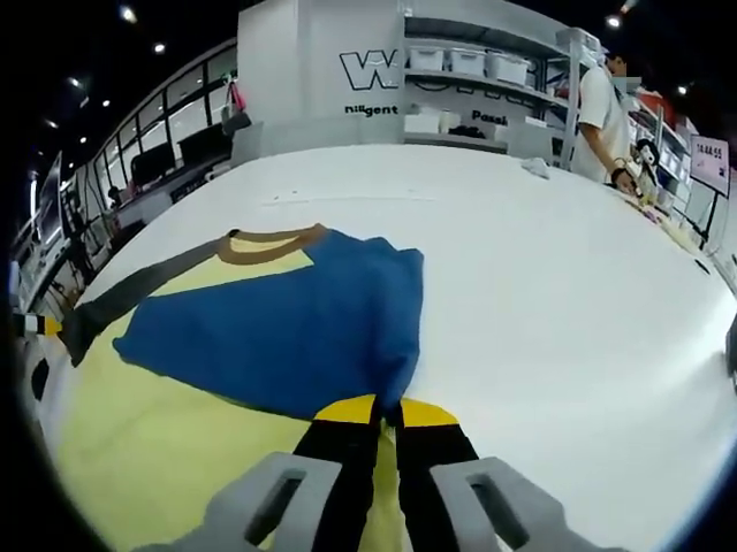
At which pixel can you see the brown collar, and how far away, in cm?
(x=272, y=239), 25.5 centimeters
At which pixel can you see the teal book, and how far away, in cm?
No teal book in view
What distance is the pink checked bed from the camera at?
Not visible
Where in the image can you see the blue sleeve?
(x=288, y=322)
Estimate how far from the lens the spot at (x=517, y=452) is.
9.1 centimeters
